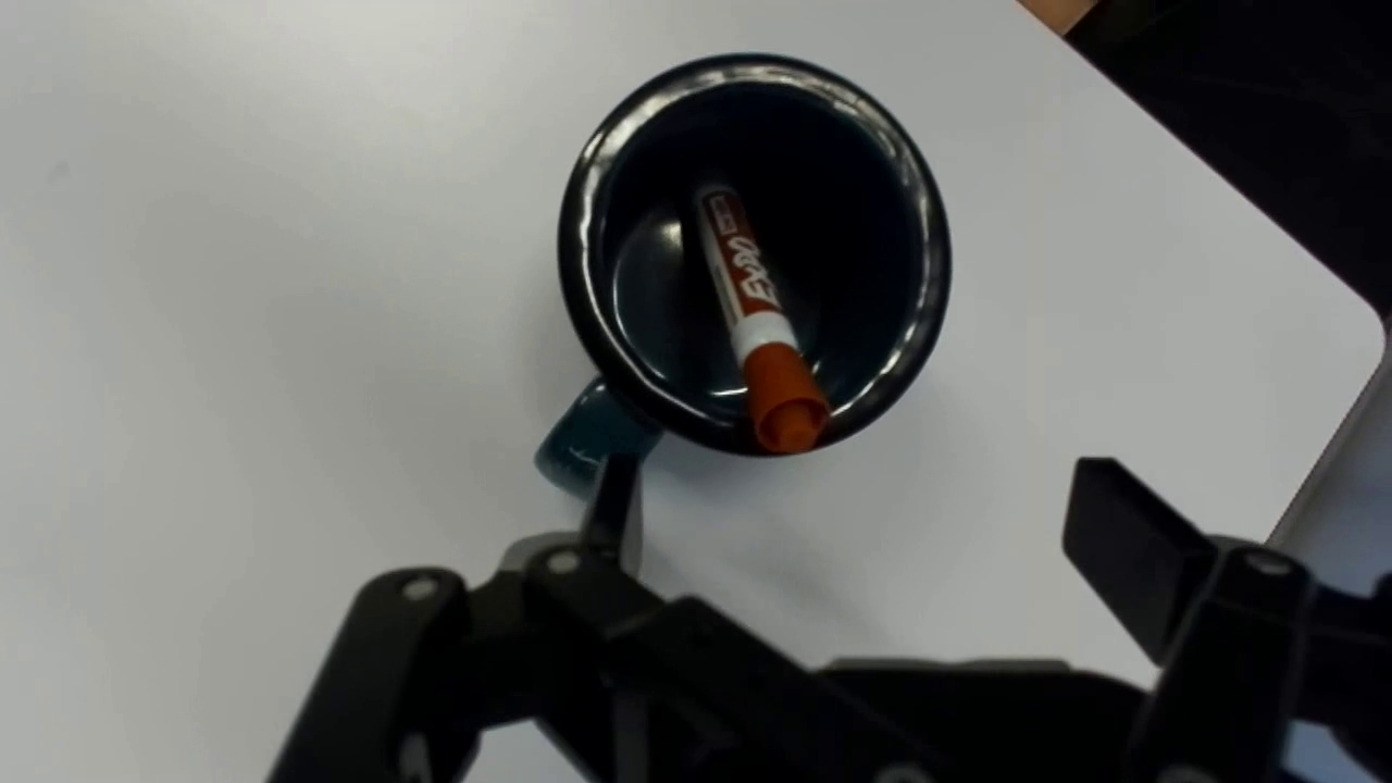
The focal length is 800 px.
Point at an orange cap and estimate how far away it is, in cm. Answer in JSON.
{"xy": [790, 409], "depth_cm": 19.5}
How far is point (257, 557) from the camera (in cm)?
27.4
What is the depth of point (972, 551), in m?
0.310
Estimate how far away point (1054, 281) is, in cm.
31.4
